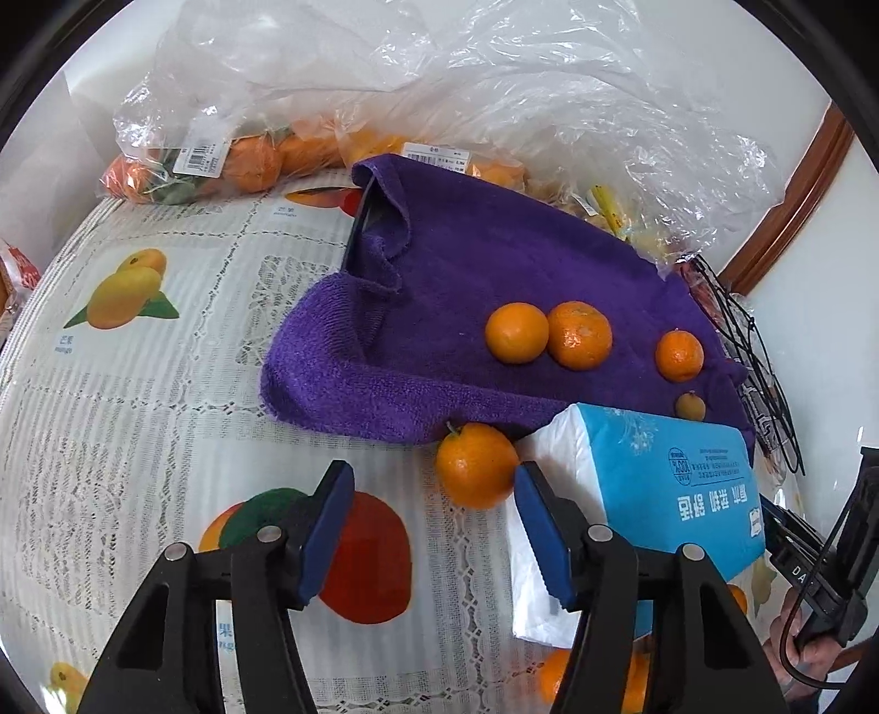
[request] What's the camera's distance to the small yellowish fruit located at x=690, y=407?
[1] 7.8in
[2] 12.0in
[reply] [1]
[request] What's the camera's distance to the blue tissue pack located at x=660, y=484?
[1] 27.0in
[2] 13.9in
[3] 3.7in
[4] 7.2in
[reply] [3]
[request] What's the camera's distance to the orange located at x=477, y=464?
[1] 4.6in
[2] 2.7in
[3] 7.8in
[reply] [1]
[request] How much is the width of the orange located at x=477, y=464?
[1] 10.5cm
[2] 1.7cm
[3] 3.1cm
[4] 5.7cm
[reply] [3]
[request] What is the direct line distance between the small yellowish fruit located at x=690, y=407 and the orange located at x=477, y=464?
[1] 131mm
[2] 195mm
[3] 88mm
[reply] [2]
